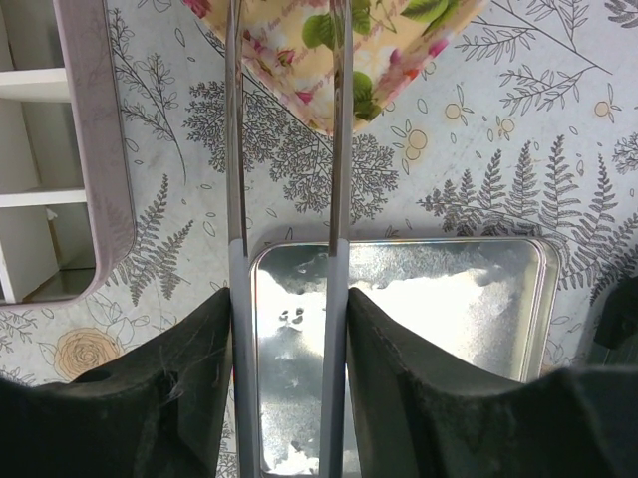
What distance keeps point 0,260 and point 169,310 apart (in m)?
0.094

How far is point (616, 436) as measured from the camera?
0.104 ft

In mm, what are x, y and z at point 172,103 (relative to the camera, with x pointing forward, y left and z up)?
(217, 75, 70)

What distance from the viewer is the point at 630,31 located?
245 mm

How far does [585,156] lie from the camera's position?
261mm

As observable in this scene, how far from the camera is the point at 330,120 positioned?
22.3 cm

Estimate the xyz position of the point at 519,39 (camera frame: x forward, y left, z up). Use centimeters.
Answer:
(23.6, -10.6, 10.6)

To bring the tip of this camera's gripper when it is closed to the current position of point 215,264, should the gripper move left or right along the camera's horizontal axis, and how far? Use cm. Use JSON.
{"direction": "left", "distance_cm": 4.9}

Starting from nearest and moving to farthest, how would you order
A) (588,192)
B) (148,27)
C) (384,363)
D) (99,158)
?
(384,363) < (99,158) < (148,27) < (588,192)

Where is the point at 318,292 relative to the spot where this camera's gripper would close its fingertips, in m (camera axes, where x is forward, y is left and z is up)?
(0.108, -0.010, -0.012)

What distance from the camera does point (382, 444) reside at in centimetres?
8.4

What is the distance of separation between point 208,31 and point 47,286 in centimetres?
14.8

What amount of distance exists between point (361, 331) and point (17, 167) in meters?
0.180

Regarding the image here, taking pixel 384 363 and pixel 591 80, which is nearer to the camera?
pixel 384 363

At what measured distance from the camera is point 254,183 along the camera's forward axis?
23.4cm

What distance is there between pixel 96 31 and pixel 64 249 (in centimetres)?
11.3

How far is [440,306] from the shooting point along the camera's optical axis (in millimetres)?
272

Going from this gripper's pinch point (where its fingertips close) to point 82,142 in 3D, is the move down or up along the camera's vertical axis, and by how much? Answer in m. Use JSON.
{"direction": "up", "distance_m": 0.058}

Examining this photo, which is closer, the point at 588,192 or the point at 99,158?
the point at 99,158

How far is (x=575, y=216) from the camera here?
271mm

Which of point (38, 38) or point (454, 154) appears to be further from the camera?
point (454, 154)

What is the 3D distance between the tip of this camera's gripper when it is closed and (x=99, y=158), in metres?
0.105

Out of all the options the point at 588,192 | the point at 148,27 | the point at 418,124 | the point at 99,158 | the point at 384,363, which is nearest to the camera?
the point at 384,363

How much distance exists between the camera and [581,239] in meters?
0.275

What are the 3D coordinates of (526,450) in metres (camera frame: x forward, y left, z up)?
(0.039, -0.019, -0.019)

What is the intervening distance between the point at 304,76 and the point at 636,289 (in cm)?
23.0

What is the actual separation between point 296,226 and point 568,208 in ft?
0.541
